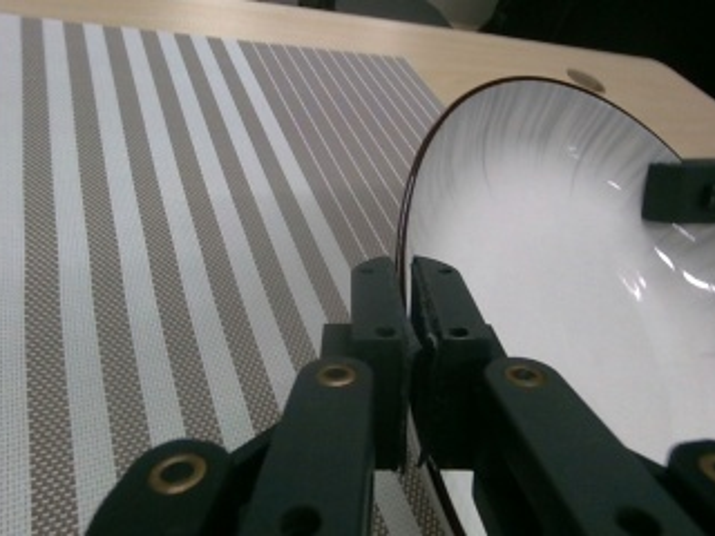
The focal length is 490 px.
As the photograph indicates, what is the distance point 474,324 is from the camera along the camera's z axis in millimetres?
80

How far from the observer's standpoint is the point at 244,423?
0.177 meters

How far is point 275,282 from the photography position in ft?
0.734

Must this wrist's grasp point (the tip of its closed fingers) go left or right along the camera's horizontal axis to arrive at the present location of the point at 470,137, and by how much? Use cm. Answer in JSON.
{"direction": "right", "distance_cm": 2.9}

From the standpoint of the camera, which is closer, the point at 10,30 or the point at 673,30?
the point at 10,30

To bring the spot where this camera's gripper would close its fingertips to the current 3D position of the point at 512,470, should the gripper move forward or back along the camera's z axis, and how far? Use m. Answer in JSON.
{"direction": "back", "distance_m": 0.053}

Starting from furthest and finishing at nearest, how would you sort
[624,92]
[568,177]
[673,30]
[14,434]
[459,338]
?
[673,30]
[624,92]
[568,177]
[14,434]
[459,338]

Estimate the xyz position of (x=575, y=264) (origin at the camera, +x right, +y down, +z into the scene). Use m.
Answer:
(0.085, -0.001, 0.190)

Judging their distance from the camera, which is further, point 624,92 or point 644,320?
point 624,92

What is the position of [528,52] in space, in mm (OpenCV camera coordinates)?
(195, -247, 551)

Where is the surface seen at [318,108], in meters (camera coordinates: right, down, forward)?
(-0.027, -0.111, 0.335)

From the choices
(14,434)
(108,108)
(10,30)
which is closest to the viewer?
(14,434)

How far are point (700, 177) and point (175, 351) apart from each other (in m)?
0.209

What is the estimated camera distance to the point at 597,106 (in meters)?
0.186

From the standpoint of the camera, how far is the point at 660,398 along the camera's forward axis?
7.17 inches

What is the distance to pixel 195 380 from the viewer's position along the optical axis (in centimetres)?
18.2

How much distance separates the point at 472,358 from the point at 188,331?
0.482ft

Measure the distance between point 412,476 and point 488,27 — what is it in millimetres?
1223

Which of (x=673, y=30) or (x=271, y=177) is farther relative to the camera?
(x=673, y=30)

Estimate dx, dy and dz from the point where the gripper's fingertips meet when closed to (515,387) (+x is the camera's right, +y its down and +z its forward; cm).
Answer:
(1.3, 0.9, -4.6)

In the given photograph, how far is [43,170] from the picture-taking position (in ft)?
0.741

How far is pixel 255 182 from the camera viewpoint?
0.870 feet

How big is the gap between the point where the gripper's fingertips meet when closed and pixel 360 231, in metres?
0.153

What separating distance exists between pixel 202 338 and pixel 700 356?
0.197 m

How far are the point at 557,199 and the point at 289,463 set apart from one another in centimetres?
16.8

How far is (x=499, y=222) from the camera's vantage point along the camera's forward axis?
176 mm

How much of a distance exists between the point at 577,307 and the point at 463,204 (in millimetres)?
64
